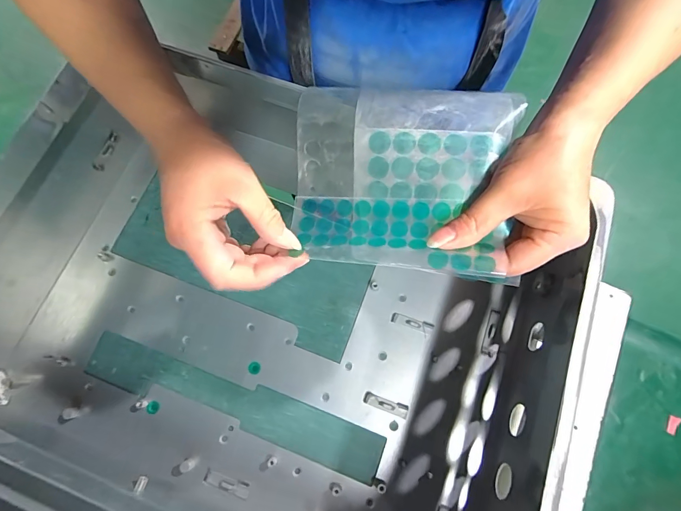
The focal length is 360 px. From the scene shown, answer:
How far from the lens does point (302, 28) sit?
34.8 cm

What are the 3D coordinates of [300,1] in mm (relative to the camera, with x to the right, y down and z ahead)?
(-37, -232, 327)

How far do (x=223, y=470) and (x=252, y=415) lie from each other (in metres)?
0.051

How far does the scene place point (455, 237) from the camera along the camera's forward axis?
21.4 centimetres

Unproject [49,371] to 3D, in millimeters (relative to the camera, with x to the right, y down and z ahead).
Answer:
(-286, 114, 352)

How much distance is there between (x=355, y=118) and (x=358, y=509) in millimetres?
319

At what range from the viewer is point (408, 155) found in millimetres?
231

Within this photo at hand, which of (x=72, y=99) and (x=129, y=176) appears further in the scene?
(x=129, y=176)

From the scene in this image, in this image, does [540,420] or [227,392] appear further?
[227,392]

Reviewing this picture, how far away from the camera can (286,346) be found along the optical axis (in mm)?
351

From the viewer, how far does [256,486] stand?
315mm

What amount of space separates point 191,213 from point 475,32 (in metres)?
0.311

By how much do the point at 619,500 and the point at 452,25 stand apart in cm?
44.4

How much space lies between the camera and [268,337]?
0.354m

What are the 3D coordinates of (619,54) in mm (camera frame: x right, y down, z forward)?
(161, -116, 207)

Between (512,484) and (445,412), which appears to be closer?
(512,484)

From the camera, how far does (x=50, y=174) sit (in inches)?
12.86

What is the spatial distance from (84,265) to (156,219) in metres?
0.090

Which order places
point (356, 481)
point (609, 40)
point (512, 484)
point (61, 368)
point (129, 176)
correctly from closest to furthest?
1. point (609, 40)
2. point (512, 484)
3. point (356, 481)
4. point (61, 368)
5. point (129, 176)

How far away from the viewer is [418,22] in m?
0.321

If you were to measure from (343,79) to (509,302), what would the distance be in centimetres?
28.8

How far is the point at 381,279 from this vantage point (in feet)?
1.208

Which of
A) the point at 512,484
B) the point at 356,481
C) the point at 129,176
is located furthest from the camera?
the point at 129,176
